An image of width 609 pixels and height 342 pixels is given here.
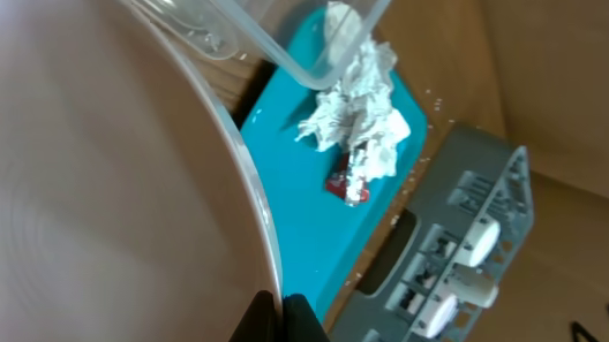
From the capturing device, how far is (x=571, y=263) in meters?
1.002

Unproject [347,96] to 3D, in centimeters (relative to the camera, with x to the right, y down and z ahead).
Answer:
(4.0, -7.0, 35.7)

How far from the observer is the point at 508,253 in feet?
3.116

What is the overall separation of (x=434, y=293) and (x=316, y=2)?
44.7 cm

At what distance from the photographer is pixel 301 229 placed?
42.2 cm

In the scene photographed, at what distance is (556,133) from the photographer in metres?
0.756

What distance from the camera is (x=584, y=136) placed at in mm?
711

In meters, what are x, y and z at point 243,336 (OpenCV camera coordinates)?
(-0.011, 0.030, 0.067)

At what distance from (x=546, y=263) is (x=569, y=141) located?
0.423 m

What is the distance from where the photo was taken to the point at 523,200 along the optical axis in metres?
0.812

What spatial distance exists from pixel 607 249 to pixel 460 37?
801 millimetres

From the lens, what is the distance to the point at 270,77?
0.306 metres

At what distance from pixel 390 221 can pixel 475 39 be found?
295 mm

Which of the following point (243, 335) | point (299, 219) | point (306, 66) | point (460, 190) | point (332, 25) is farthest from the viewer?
point (460, 190)

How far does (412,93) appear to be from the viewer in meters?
0.486

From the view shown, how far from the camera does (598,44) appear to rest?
0.484 m

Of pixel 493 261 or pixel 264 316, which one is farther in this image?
pixel 493 261

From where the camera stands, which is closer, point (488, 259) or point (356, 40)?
point (356, 40)

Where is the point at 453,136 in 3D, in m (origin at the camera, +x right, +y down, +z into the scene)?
(0.240, -0.056, 0.620)

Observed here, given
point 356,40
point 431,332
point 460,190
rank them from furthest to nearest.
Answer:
point 431,332 > point 460,190 > point 356,40

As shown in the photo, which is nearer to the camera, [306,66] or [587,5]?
[306,66]

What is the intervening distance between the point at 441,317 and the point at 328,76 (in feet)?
2.087

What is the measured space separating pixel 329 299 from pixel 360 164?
236 mm
